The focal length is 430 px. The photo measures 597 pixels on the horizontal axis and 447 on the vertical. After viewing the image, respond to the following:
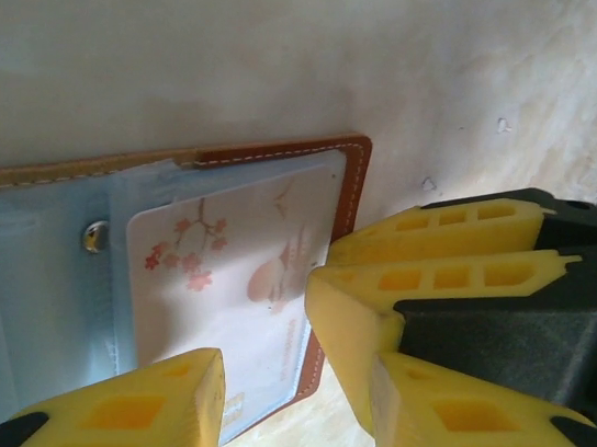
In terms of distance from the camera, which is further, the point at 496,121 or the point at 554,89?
the point at 554,89

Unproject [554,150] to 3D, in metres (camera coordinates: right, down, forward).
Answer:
(0.150, -0.043, 0.251)

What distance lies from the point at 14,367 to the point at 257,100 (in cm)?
7.2

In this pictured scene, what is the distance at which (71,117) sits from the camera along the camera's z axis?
0.07 metres

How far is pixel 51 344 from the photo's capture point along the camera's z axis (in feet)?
0.27

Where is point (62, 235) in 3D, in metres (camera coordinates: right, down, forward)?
(-0.043, 0.002, 0.077)

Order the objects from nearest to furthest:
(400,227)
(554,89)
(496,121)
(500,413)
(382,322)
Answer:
(500,413), (382,322), (400,227), (496,121), (554,89)

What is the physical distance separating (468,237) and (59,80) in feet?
0.34

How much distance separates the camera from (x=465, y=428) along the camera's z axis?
0.241 ft

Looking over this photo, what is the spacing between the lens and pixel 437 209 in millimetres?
135

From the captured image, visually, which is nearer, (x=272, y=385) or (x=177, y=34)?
(x=177, y=34)

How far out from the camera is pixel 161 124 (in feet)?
0.28

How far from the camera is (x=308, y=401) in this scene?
18.5 centimetres

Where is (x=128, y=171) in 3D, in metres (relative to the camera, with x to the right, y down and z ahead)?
(-0.033, -0.010, 0.083)

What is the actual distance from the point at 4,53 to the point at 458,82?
13.5cm

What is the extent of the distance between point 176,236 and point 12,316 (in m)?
0.03

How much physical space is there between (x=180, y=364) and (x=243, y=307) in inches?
1.29

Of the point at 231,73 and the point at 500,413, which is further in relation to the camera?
the point at 231,73

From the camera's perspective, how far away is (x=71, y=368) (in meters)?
0.09

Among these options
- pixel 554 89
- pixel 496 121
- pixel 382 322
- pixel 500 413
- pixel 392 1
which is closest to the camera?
pixel 500 413

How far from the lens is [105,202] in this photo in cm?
8.1

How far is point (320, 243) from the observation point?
0.419ft

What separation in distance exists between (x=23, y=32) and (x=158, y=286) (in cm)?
5.2
